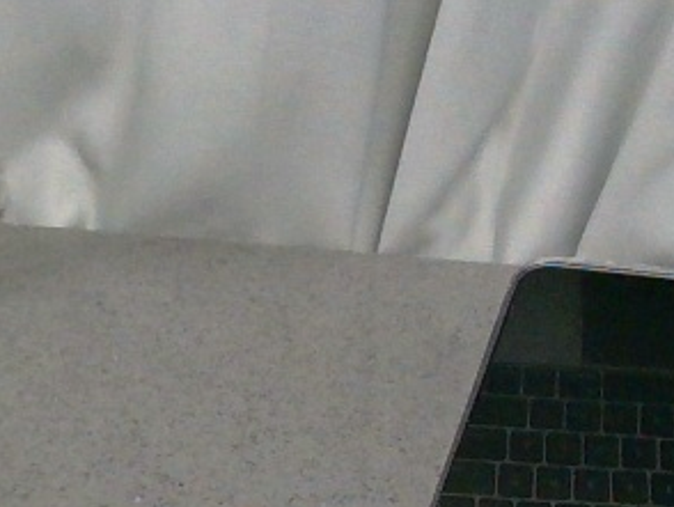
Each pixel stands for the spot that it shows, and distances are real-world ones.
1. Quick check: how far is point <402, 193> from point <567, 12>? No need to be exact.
17 cm
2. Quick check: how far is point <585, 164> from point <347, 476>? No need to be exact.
35 cm
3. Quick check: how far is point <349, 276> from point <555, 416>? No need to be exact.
38 cm
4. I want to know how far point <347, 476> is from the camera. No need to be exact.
49 cm
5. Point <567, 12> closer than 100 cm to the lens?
Yes
